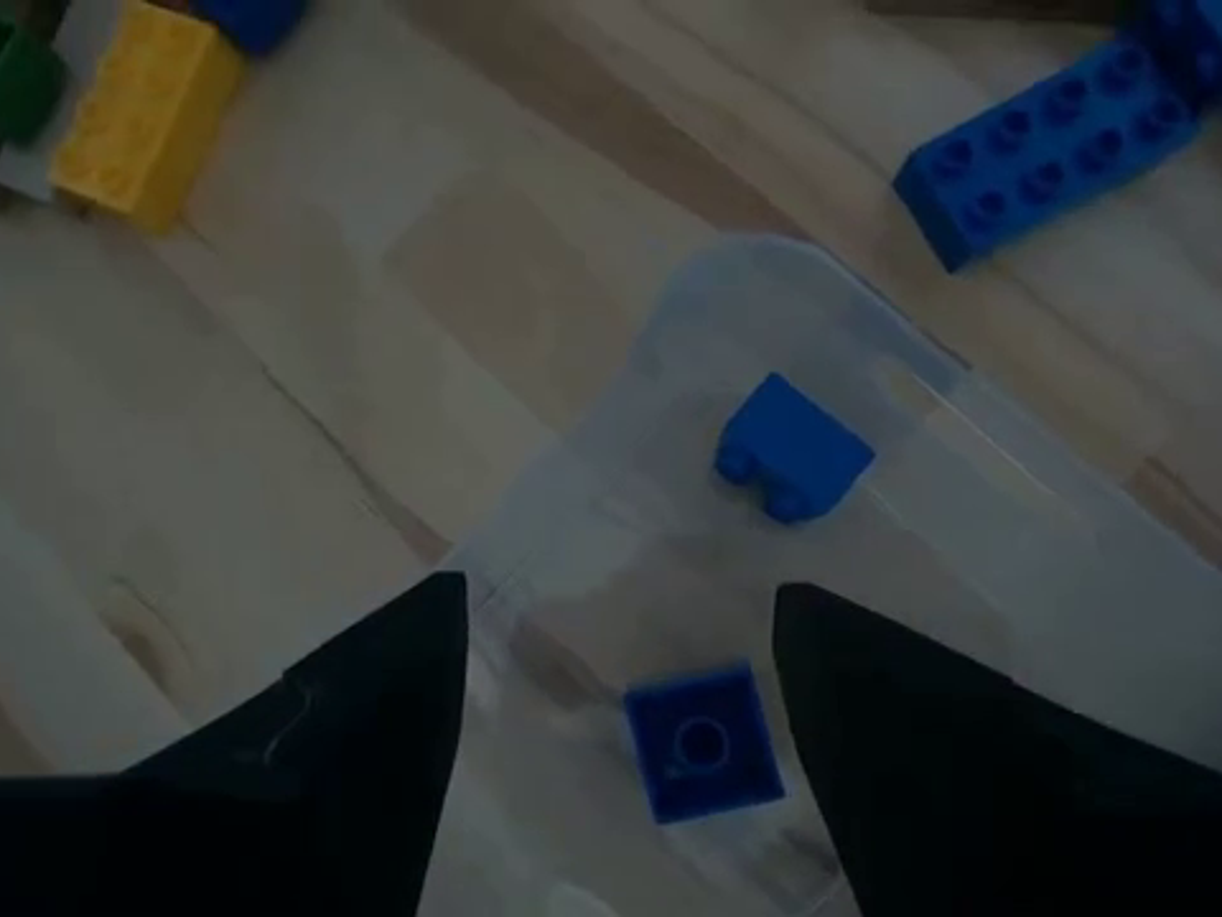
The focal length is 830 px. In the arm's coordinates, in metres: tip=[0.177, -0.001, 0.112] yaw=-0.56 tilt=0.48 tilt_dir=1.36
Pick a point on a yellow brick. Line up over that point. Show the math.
Yellow brick: pixel (128, 156)
Going straight down, the gripper lands at: (670, 571)
Error right in the picture ≈ -0.161 m
Error up in the picture ≈ 0.125 m
Picture right, in the arm's axes = (cos(yaw), sin(yaw)) = (cos(-0.56), sin(-0.56)) = (0.847, -0.531)
Picture up, in the arm's axes = (-sin(yaw), cos(yaw)) = (0.531, 0.847)
Move = error right × picture right + error up × picture up = -0.161 × (0.847, -0.531) + 0.125 × (0.531, 0.847) = (-0.070, 0.191) m
Target = tip + move = (0.177, -0.001) + (-0.070, 0.191) = (0.107, 0.190) m
Length of the move = √((-0.070)² + 0.191²) = 0.203 m
Lined up to begin with (within 0.02 m)? 0.203 ≥ 0.02, so no
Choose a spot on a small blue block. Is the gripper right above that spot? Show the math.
Small blue block: pixel (706, 760)
Going straight down, the gripper lands at: (670, 571)
Error right in the picture ≈ 0.010 m
Error up in the picture ≈ -0.044 m
Picture right, in the arm's axes = (cos(yaw), sin(yaw)) = (cos(-0.56), sin(-0.56)) = (0.847, -0.531)
Picture up, in the arm's axes = (-sin(yaw), cos(yaw)) = (0.531, 0.847)
Move = error right × picture right + error up × picture up = 0.010 × (0.847, -0.531) + (-0.044) × (0.531, 0.847) = (-0.015, -0.043) m
Target = tip + move = (0.177, -0.001) + (-0.015, -0.043) = (0.162, -0.044) m
Length of the move = √((-0.015)² + (-0.043)²) = 0.046 m
Lined up (within 0.02 m)? 0.046 ≥ 0.02, so no
